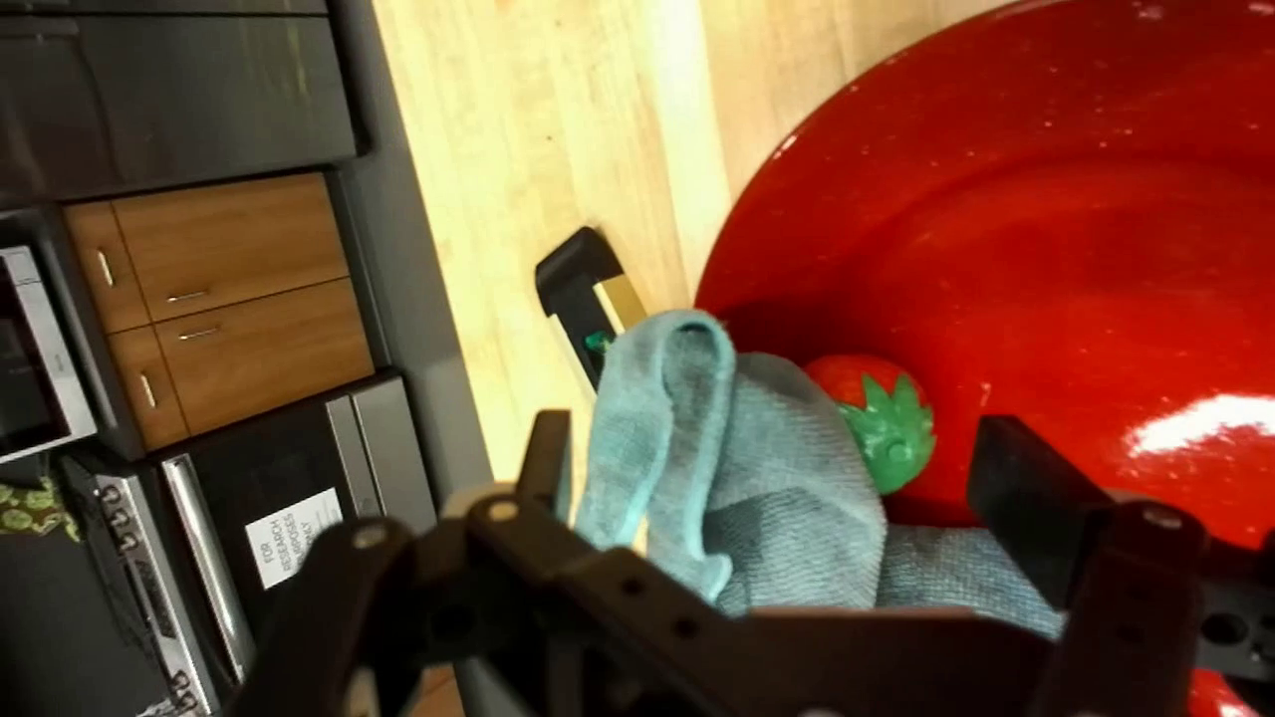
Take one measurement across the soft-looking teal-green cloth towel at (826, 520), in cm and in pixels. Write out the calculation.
Real size ~ 14.4 cm
Edge pixels: (598, 401), (1037, 631)
Size in the image = sqrt((1037 - 598)**2 + (631 - 401)**2) = 496 px
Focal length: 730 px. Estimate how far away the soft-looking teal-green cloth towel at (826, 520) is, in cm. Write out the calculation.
Distance = focal length * real size / size in the image = 730 * 14.4 / 496 = 21.2 cm
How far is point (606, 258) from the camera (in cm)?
30.7
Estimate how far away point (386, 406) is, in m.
2.452
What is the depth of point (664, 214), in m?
0.288
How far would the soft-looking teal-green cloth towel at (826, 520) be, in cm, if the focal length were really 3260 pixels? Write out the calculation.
Distance = focal length * real size / size in the image = 3260 * 14.4 / 496 = 94.6 cm
